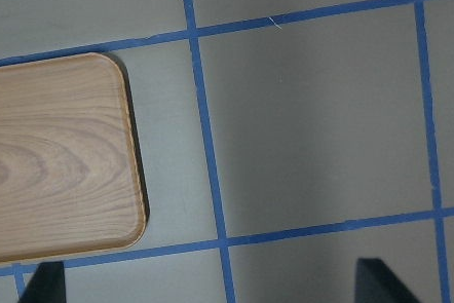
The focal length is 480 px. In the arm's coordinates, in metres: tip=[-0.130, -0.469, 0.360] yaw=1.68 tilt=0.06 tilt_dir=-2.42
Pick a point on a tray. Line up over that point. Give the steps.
Tray: at (6, 163)
Going straight down, the gripper lands at: (195, 130)
Offset right in the image ≈ -0.215 m
Offset up in the image ≈ -0.035 m
Image right, in the arm's axes = (cos(yaw), sin(yaw)) = (cos(1.68), sin(1.68)) = (-0.109, 0.994)
Image up, in the arm's axes = (-sin(yaw), cos(yaw)) = (-0.994, -0.109)
Move = offset right × image right + offset up × image up = -0.215 × (-0.109, 0.994) + (-0.035) × (-0.994, -0.109) = (0.058, -0.210) m
New position = tip + move = (-0.130, -0.469) + (0.058, -0.210) = (-0.072, -0.679) m
Length of the move = √(0.058² + (-0.210)²) = 0.218 m
Already lined up (within 0.02 m)? 0.218 ≥ 0.02, so no
